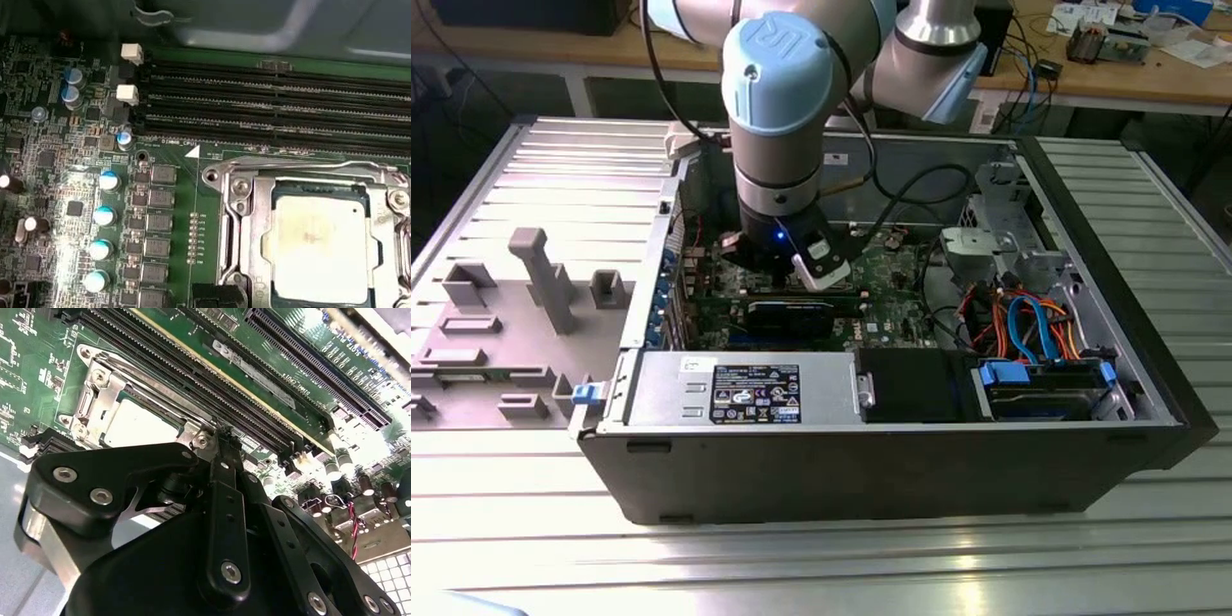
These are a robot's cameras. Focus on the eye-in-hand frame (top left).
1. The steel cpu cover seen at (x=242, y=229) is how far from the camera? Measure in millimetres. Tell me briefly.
I'd say 173mm.
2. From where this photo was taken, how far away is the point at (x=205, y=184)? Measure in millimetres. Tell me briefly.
About 182mm from the camera.
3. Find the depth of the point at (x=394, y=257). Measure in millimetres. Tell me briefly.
Roughly 174mm.
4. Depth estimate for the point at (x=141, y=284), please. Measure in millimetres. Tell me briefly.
It's roughly 167mm from the lens.
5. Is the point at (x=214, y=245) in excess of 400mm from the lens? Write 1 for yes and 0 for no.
0
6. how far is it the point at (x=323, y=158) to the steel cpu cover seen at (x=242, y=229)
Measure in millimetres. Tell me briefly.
Around 50mm.
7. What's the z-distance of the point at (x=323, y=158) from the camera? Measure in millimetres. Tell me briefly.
Close to 186mm.
